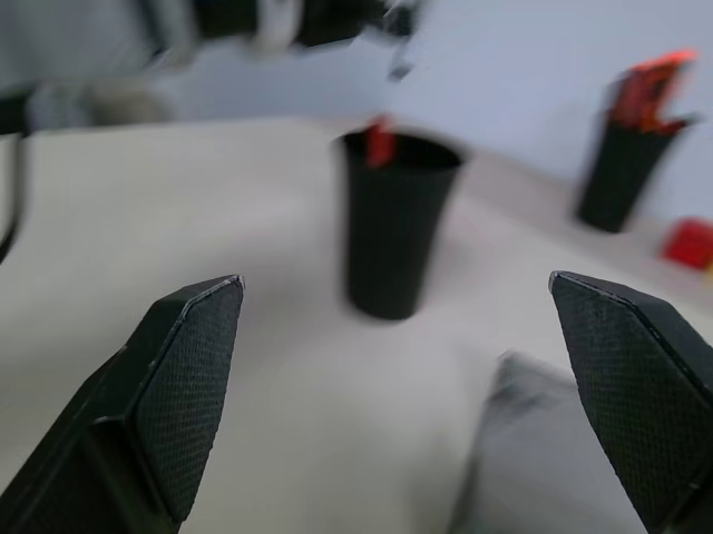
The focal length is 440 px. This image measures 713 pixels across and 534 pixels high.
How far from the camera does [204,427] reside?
0.077 meters

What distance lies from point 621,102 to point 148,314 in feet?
1.657

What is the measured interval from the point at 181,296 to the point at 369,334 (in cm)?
23.0

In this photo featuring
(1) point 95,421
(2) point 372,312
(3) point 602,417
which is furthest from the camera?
(2) point 372,312

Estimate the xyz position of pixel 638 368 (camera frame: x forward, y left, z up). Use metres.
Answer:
(0.069, -0.046, -0.016)

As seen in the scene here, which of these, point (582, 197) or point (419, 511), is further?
point (582, 197)

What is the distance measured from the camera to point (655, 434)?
0.065 m

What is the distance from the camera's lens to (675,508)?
0.202ft

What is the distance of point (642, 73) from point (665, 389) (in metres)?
0.484

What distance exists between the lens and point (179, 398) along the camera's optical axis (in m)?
0.067

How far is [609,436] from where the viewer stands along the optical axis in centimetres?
7.7

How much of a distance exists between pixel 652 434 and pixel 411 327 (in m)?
0.243

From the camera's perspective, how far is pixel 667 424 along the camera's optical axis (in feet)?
0.206

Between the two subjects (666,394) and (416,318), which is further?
(416,318)

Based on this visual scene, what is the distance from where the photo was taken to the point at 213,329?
0.083 metres

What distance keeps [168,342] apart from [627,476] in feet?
0.251

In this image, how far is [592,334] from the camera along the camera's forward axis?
8.3 centimetres

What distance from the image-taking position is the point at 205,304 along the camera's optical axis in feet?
0.258

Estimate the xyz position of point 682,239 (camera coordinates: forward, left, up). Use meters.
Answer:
(0.433, -0.329, 0.027)

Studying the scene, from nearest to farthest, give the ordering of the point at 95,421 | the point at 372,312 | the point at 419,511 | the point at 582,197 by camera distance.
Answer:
the point at 95,421
the point at 419,511
the point at 372,312
the point at 582,197

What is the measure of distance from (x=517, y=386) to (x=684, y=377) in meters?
0.172

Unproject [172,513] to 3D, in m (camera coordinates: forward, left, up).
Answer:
(0.065, 0.027, -0.037)

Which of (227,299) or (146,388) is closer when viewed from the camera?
(146,388)
